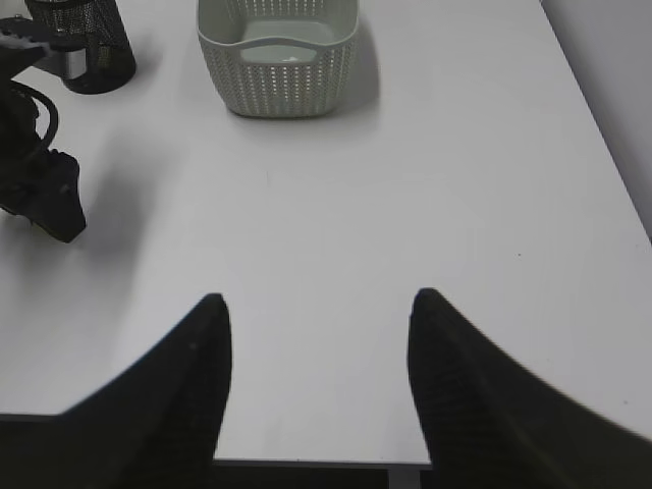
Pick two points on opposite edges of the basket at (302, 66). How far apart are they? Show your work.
Physical span ≈ 13.0 cm
Edges: (206, 59), (354, 59)
Span in pixels = 354 - 206 = 148 px
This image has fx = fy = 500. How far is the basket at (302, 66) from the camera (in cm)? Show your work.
Depth = focal length · physical span / span in pixels = 500 · 13.0 / 148 = 43.9 cm
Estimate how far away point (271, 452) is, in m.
0.302
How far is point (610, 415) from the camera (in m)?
0.318
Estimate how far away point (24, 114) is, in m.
0.308
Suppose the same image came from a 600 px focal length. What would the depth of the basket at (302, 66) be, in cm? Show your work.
Depth = focal length · physical span / span in pixels = 600 · 13.0 / 148 = 52.7 cm
